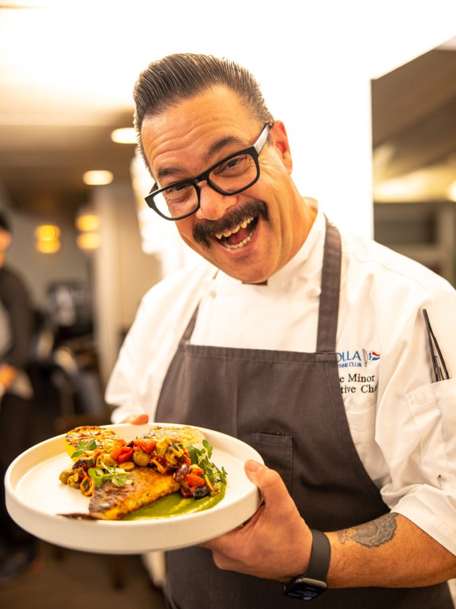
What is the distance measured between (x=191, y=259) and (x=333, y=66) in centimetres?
46

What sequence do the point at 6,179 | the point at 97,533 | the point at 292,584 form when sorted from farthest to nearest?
the point at 6,179, the point at 292,584, the point at 97,533

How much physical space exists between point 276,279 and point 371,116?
397 mm

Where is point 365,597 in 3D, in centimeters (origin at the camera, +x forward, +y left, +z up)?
(83, -24, -51)

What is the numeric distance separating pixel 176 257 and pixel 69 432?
432 millimetres

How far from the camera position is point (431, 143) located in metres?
1.04

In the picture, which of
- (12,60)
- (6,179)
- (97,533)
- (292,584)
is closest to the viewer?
(97,533)

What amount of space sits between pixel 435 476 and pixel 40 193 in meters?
0.90

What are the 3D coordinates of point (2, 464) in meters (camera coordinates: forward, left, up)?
(0.88, 0.41, -0.29)

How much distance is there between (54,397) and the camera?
99cm

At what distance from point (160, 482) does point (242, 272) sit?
1.19ft

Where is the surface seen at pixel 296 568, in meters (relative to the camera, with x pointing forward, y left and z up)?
(0.68, -0.10, -0.37)

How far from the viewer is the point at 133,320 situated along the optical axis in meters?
1.06

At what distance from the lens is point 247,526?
650 mm

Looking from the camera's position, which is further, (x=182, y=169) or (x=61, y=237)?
(x=61, y=237)

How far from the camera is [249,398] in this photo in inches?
33.3

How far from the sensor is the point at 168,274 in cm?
105

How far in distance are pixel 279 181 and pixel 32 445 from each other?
0.59 m

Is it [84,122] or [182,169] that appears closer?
[182,169]

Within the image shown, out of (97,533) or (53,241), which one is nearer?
(97,533)

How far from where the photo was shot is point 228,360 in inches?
34.6

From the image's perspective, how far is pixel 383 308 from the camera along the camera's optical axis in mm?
782

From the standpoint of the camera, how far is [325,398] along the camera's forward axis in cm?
80
